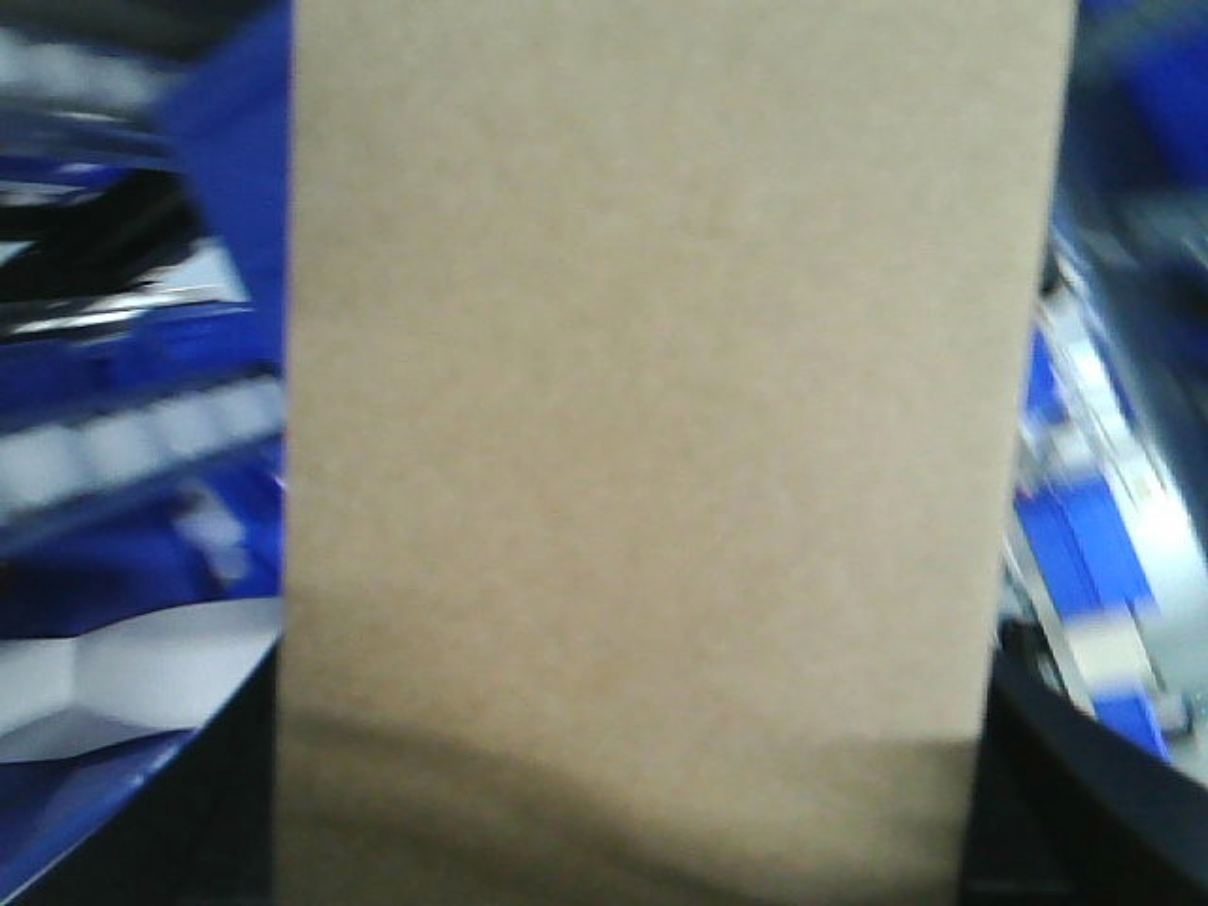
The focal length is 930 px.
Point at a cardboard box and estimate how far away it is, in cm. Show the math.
Pixel: (661, 436)
Opposite edges: (290, 443), (1012, 461)
Size in the image = sqrt((1012 - 290)**2 + (461 - 443)**2) = 722 px
Physical size ~ 6.6 cm
Distance = focal length * physical size / size in the image = 930 * 6.6 / 722 = 8.5 cm
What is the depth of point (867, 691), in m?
0.084
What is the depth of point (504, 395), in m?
0.086
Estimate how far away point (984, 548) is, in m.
0.082
